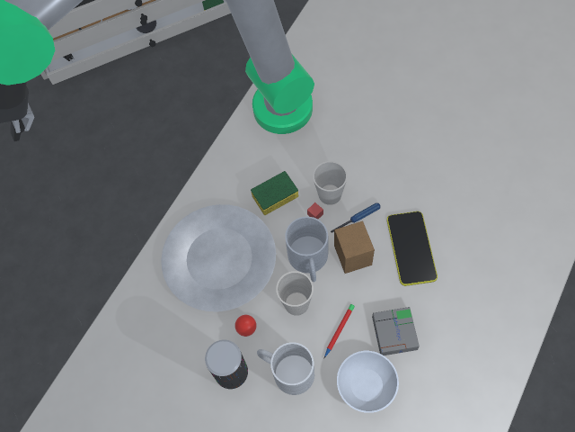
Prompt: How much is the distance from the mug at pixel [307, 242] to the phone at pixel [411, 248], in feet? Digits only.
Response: 0.7

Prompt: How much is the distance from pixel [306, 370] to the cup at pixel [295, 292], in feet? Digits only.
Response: 0.5

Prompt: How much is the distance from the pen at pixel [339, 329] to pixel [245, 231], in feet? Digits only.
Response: 1.0

